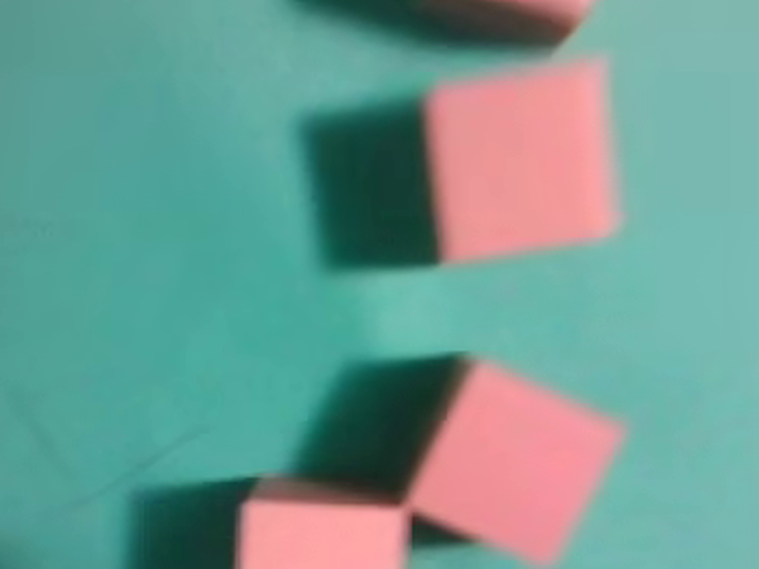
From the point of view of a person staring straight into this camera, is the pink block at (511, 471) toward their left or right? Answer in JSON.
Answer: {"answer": "left"}
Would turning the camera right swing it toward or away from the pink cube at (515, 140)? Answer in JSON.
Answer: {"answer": "toward"}
